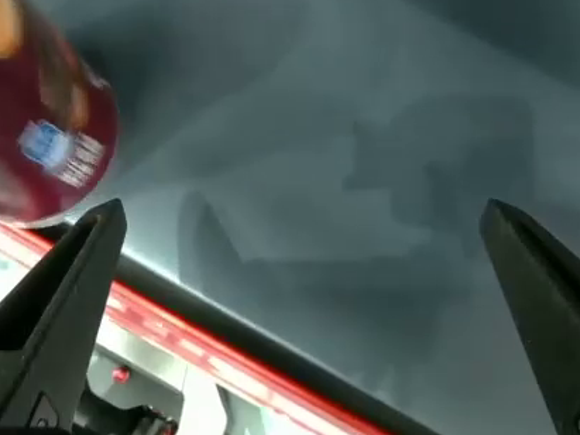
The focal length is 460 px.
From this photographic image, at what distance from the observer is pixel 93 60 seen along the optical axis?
0.561 ft

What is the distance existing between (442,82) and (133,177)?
120mm

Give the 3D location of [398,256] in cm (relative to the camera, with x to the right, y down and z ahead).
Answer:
(3.9, 1.4, 16.9)

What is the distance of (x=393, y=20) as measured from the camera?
182mm

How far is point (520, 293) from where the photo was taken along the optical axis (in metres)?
0.107

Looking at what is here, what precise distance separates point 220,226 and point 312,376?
0.062 metres

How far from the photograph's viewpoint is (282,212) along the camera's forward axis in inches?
6.62

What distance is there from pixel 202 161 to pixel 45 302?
9.2 cm

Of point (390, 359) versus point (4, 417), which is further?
point (390, 359)

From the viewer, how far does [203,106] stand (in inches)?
6.74

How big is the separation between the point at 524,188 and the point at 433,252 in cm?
4.2

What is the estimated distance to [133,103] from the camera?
16.9 centimetres

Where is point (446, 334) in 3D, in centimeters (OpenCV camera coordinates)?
(5.5, 4.1, 16.7)

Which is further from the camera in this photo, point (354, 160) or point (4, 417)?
point (354, 160)

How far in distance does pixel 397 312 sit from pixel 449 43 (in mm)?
104

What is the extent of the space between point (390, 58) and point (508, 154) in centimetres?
5.7

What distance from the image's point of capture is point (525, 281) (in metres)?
0.104

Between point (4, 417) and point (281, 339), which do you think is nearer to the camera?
point (4, 417)

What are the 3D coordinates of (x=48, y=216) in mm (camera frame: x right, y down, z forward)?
(-85, 0, 159)

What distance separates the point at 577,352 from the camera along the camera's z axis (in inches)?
3.38

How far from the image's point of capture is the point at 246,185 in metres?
0.169
